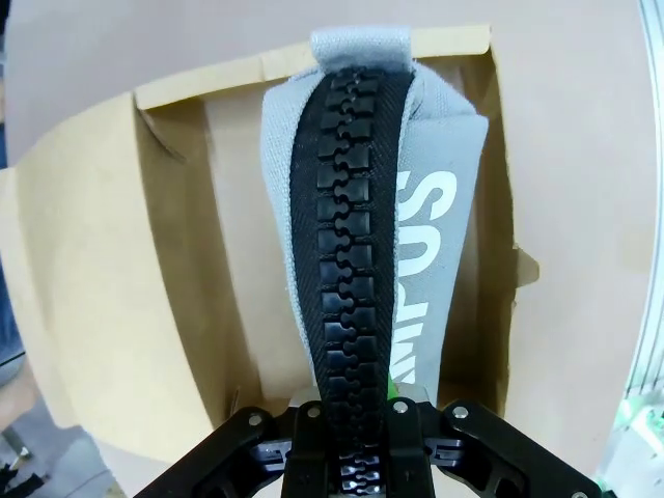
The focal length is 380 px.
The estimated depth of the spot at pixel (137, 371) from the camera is 21.3 cm.
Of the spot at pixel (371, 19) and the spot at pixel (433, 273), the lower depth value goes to the spot at pixel (433, 273).
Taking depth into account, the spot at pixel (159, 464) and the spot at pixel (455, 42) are 46.8 cm apart.
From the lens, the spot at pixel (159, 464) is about 35.2 cm away.
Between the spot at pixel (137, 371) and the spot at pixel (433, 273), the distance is 19.7 cm.
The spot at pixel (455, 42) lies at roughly 14.3 cm from the camera.
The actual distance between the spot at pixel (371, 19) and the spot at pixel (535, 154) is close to 14.6 cm.
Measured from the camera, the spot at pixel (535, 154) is 23.0 cm away.
